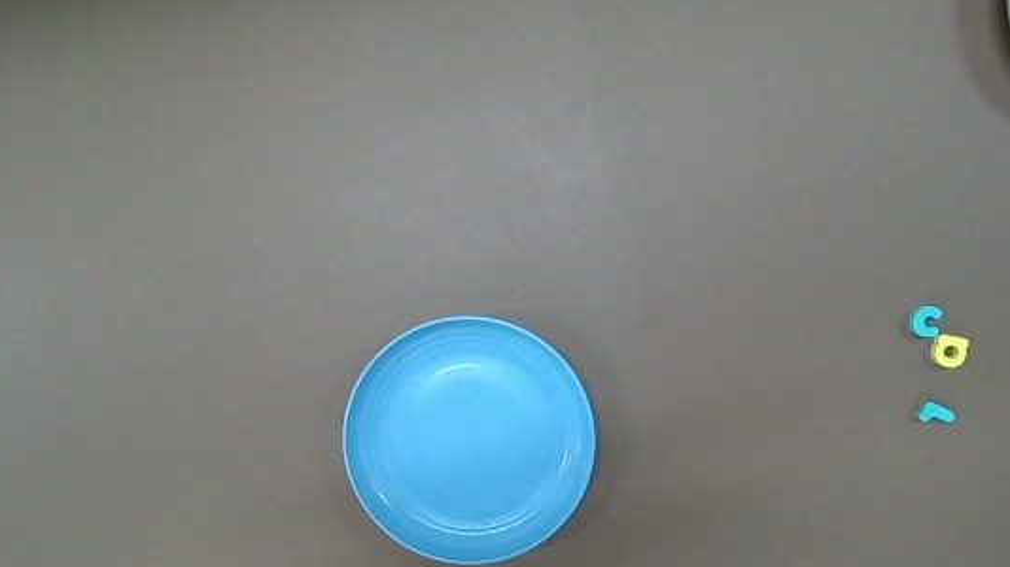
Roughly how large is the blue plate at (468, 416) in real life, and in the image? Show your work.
Physical size ≈ 19.7 cm
Opposite edges: (381, 352), (557, 528)
Size in pixels = sqrt((557 - 381)^2 + (528 - 352)^2) = 249 px
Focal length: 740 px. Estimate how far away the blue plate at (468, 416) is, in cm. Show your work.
Depth = focal length * physical size / size in pixels = 740 * 19.7 / 249 = 58.5 cm
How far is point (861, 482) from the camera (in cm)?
59.0
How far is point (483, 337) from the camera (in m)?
0.579
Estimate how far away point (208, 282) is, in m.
0.591
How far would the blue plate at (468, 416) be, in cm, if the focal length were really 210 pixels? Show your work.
Depth = focal length * physical size / size in pixels = 210 * 19.7 / 249 = 16.6 cm
